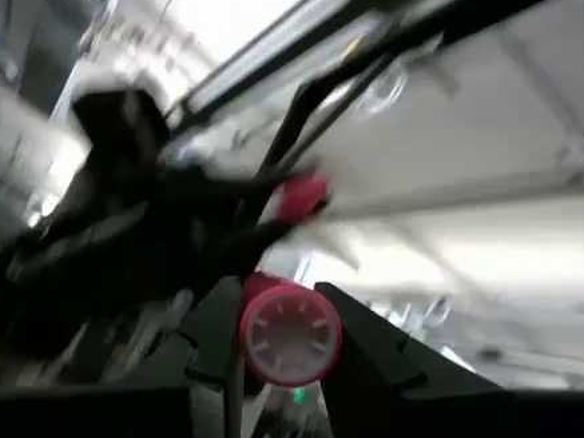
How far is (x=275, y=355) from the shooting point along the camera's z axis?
79mm

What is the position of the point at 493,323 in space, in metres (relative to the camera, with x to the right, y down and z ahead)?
(1.849, 0.973, 4.198)

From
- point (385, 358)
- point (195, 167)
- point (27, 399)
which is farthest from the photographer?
point (195, 167)

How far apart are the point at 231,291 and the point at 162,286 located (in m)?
0.16

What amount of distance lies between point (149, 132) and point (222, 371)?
19.9cm

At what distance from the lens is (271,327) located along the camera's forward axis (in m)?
0.08

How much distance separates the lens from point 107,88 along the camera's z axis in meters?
0.21

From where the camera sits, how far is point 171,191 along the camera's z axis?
0.22 metres

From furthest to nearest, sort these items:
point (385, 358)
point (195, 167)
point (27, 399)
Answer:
point (195, 167) > point (385, 358) > point (27, 399)

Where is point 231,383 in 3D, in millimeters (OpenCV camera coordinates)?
(-10, 29, 74)

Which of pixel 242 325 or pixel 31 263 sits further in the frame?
pixel 31 263

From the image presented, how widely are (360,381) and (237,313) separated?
0.085 feet

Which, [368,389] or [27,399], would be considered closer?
[27,399]

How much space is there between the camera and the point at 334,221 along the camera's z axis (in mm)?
3704

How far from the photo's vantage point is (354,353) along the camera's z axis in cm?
7.9

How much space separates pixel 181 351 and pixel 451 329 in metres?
4.58

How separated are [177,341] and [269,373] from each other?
0.02 metres

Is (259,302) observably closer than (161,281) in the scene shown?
Yes

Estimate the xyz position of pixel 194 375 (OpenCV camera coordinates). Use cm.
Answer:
(-1.4, 2.2, 6.0)

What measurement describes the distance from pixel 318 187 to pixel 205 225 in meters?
0.07

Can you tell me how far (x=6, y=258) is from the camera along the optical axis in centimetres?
27.8

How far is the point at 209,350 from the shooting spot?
68mm

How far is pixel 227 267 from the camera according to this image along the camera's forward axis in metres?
0.23
